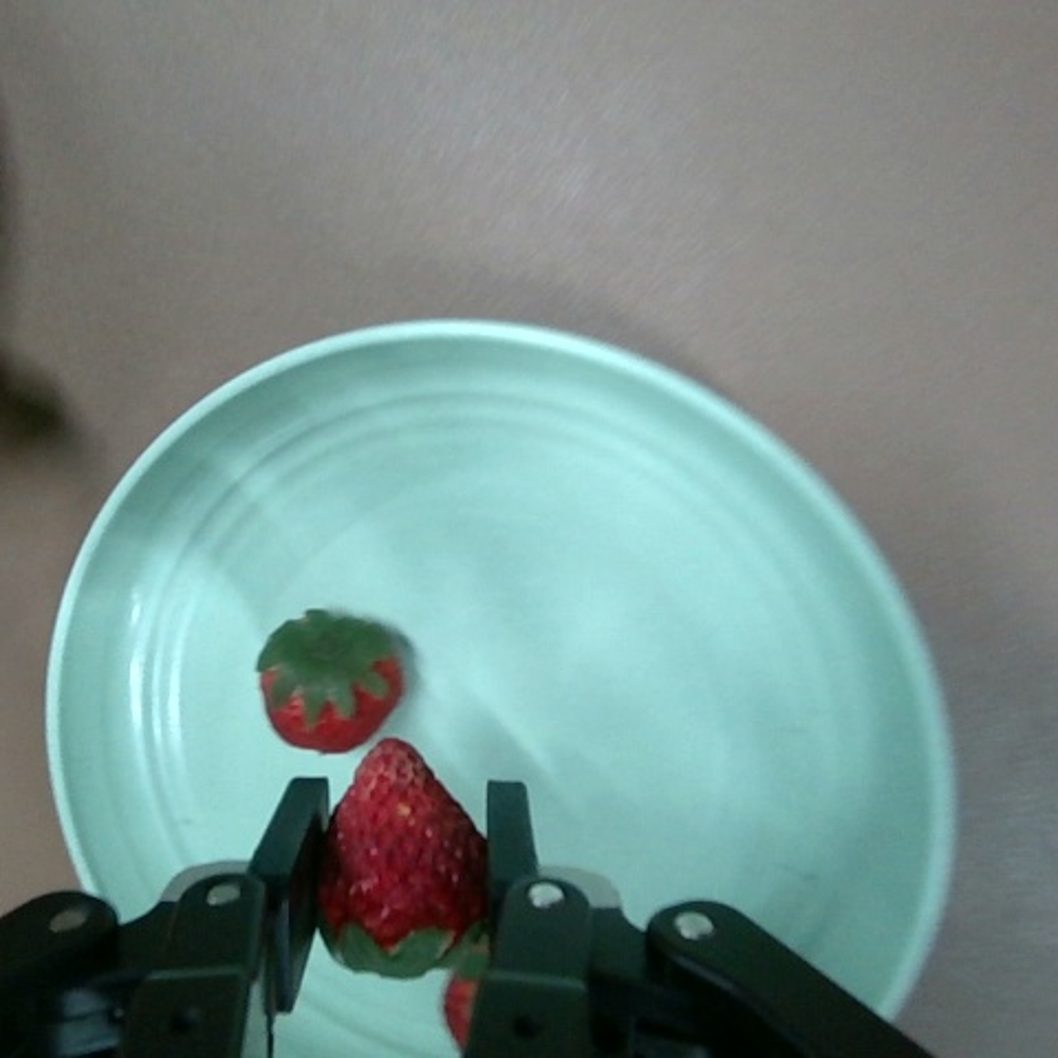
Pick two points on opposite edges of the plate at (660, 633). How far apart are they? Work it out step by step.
Real size ~ 18.5 cm
Opposite edges: (66, 588), (941, 699)
Size in pixels = sqrt((941 - 66)**2 + (699 - 588)**2) = 882 px
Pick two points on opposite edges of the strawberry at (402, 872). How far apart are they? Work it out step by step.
Real size ~ 3.9 cm
Opposite edges: (402, 741), (402, 977)
Size in pixels = 977 - 741 = 236 px
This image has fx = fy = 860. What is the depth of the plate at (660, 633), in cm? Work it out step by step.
Distance from the camera = focal length * real size / size in pixels = 860 * 18.5 / 882 = 18.0 cm
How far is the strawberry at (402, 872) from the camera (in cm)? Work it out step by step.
Distance from the camera = focal length * real size / size in pixels = 860 * 3.9 / 236 = 14.2 cm
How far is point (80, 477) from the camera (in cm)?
22.2
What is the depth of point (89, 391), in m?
0.217
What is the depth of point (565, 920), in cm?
11.3
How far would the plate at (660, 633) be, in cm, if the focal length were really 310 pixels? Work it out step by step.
Distance from the camera = focal length * real size / size in pixels = 310 * 18.5 / 882 = 6.5 cm
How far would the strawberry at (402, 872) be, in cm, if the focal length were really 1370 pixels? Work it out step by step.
Distance from the camera = focal length * real size / size in pixels = 1370 * 3.9 / 236 = 22.6 cm
